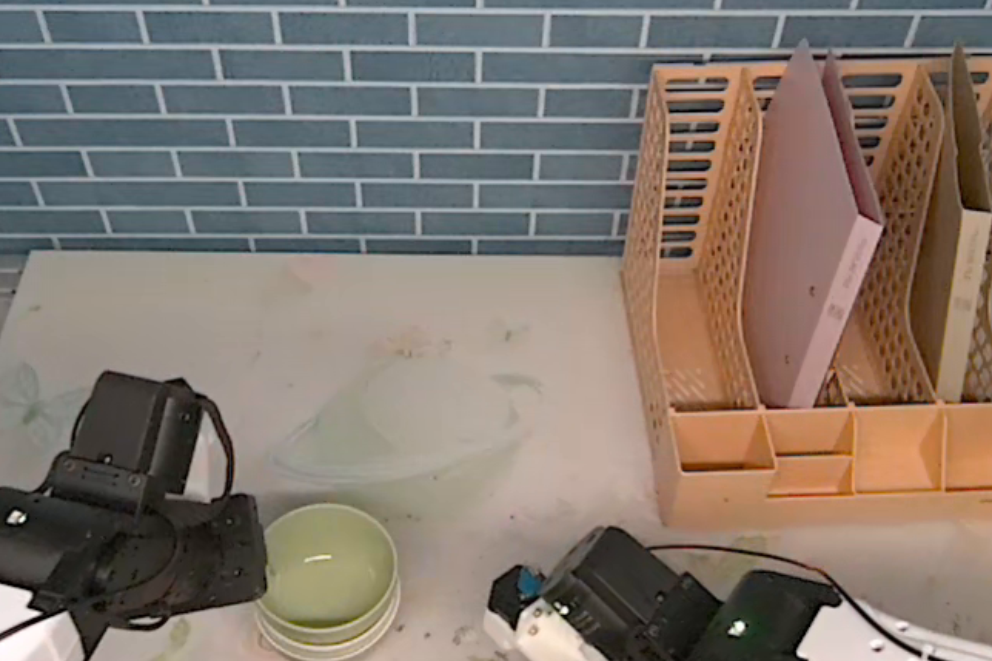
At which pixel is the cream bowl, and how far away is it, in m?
(361, 634), 0.866 m
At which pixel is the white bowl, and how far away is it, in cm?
(351, 657), 87.4 cm
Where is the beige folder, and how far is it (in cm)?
(952, 270), 90.3 cm
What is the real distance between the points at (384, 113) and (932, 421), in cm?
59.0
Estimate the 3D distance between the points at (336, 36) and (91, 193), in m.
0.339
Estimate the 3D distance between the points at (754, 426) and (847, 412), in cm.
8.5
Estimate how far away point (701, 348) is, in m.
1.165
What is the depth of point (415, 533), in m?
1.034
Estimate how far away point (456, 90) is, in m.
1.106
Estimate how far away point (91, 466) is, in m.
0.600
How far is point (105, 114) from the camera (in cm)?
111.9
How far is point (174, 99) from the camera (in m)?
1.111
